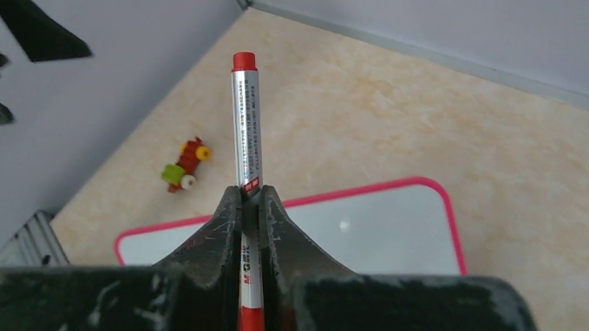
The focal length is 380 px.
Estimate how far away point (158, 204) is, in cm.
73.4
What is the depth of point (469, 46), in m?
0.595
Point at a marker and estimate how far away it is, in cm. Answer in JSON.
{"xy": [245, 76], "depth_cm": 13.5}
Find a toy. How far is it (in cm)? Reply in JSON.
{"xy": [176, 176], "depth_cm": 69.5}
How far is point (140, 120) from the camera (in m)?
0.954
